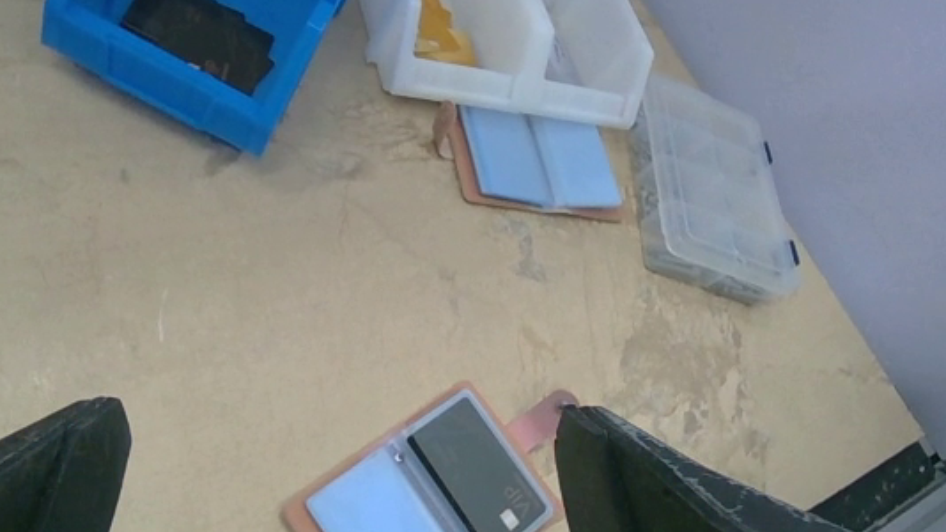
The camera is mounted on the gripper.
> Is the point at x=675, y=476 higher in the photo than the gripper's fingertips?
no
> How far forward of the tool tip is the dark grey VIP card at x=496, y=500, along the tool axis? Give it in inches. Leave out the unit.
5.2
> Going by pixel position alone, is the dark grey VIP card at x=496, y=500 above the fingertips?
no
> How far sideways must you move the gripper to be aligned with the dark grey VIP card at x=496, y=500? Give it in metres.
0.079 to the right
